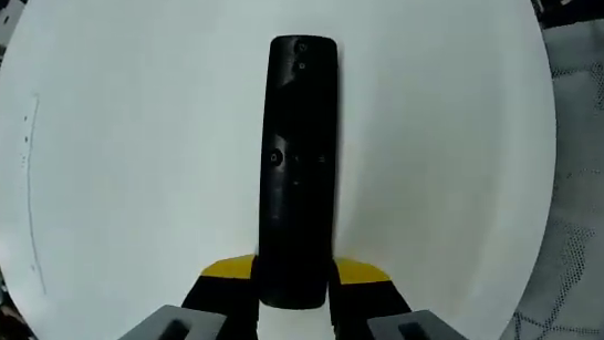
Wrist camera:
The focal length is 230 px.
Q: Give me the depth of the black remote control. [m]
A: 0.107 metres
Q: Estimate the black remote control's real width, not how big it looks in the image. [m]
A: 0.034 metres
